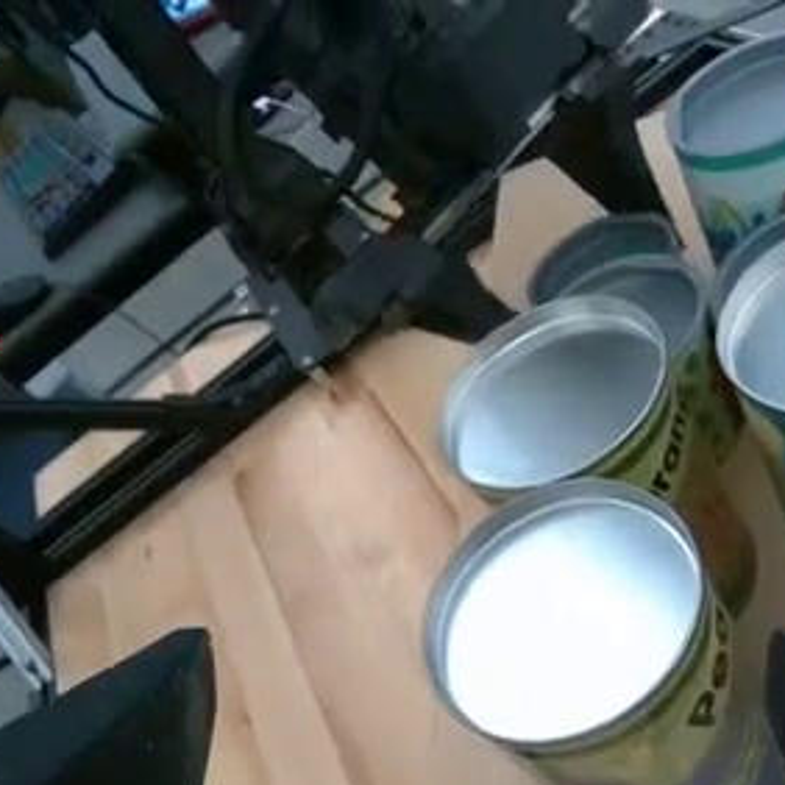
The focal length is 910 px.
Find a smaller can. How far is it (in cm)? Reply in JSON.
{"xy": [577, 616], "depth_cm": 20.4}
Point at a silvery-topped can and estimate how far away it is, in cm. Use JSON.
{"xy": [769, 121], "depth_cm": 29.5}
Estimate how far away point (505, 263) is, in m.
0.47
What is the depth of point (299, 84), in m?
0.36
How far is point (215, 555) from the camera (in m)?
0.70
